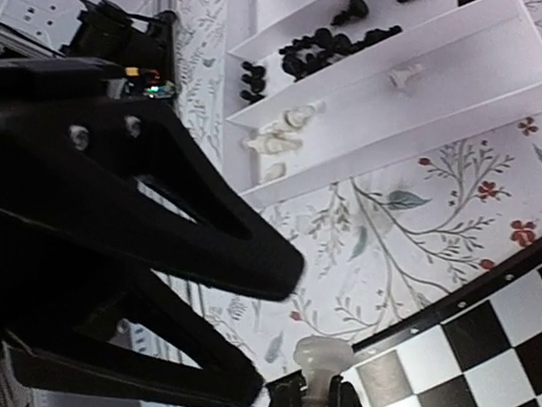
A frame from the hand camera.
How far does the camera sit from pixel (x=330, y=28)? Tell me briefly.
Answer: Roughly 353 mm.
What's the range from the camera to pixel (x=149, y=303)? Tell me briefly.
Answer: 143 mm, roughly.
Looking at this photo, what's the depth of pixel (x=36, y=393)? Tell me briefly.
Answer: Roughly 632 mm from the viewpoint.
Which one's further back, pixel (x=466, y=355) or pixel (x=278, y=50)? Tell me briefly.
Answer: pixel (x=278, y=50)
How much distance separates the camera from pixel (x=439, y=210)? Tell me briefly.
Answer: 252 mm from the camera.
